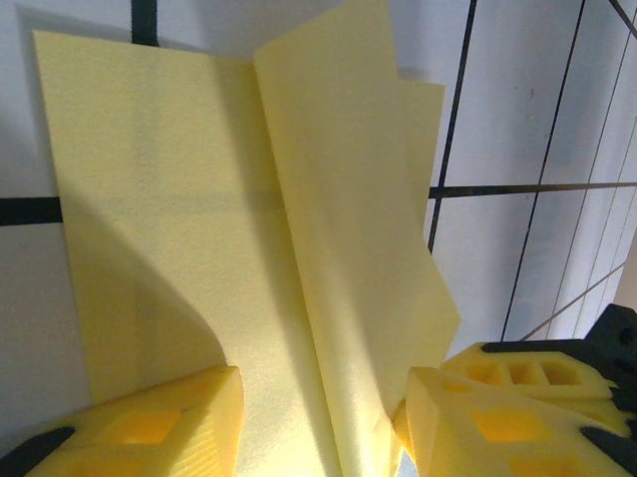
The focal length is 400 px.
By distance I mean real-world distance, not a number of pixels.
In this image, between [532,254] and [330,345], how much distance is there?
0.556ft

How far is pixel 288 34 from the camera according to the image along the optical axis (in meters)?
0.078

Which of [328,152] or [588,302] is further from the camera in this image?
[588,302]

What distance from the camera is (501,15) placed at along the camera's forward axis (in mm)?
136

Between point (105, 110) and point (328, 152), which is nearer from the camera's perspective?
point (105, 110)

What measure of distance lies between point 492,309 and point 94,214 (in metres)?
0.192

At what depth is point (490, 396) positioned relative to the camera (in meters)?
0.075

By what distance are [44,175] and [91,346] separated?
0.099ft

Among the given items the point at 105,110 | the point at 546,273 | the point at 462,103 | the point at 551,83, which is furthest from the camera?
the point at 546,273

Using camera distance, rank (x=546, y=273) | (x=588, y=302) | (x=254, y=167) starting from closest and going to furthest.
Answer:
1. (x=254, y=167)
2. (x=546, y=273)
3. (x=588, y=302)

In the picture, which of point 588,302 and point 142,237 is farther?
point 588,302

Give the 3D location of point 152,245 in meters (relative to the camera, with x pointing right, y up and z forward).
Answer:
(-0.030, -0.001, 0.072)

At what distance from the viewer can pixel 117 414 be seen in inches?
2.70

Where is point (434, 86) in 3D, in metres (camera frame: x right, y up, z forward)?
(0.035, 0.046, 0.119)

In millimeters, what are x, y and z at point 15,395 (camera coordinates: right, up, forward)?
(-49, -25, 63)

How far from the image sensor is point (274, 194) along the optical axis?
0.290 ft

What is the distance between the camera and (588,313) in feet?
1.328

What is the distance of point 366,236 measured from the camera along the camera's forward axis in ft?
0.352

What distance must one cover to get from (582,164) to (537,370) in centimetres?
17.9

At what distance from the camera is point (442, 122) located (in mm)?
128

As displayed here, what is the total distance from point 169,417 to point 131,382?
0.011 metres

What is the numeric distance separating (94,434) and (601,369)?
0.478ft

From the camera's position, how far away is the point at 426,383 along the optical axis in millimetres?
80
